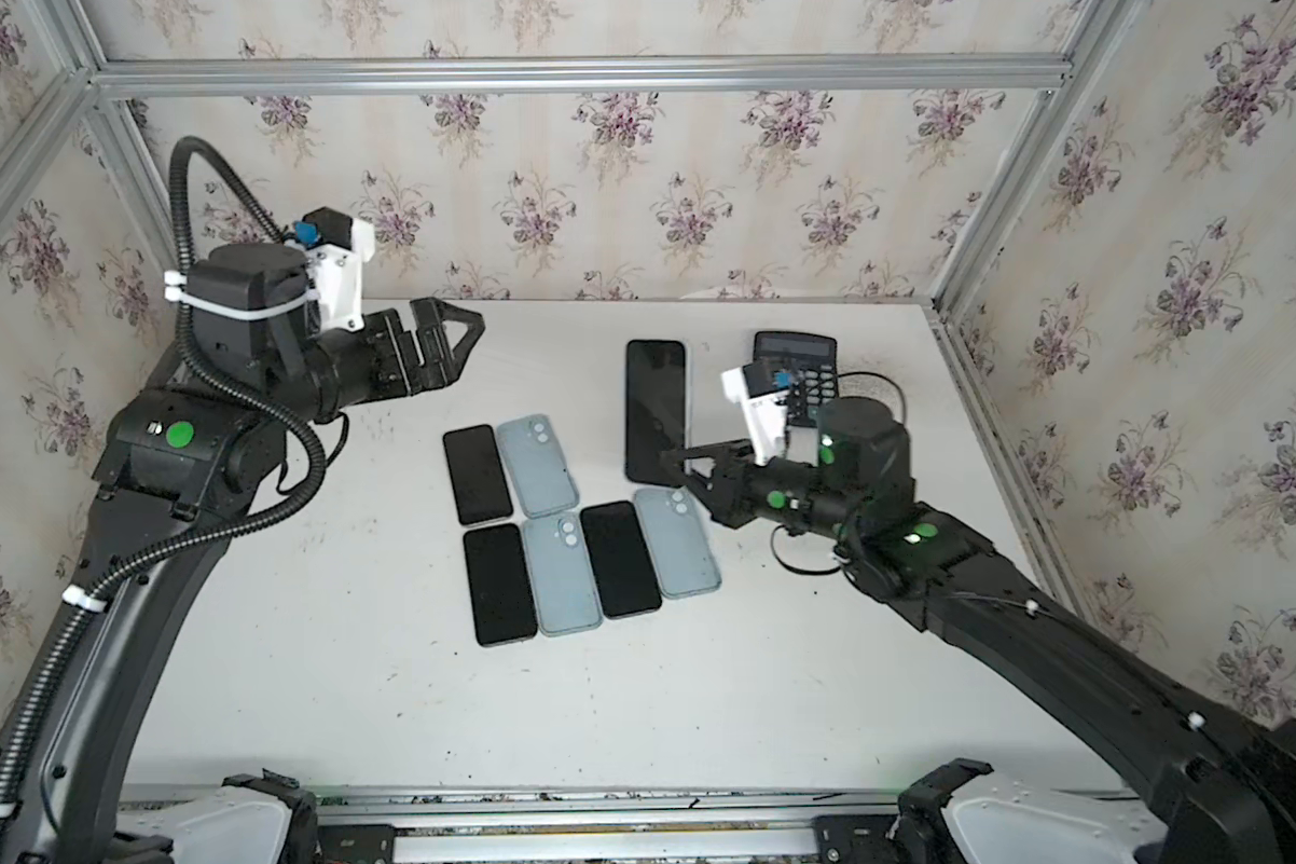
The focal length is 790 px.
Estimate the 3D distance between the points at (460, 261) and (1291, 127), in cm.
97.7
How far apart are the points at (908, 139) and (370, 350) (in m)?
0.877
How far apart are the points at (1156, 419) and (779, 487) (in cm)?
53.0
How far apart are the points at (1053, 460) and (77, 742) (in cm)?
113.4
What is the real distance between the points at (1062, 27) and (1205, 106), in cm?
21.2
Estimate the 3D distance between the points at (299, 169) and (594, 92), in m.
0.433
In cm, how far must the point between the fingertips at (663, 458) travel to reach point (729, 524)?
11.2
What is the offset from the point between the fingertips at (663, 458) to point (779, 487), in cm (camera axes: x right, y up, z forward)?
8.7, -1.5, -9.4
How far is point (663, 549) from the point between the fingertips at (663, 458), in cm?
21.8
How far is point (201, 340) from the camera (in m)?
0.470
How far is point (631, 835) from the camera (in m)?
0.769
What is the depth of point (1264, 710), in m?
0.755
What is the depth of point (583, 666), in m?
0.874
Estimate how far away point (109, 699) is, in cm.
39.2
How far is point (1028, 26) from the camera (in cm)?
97.6
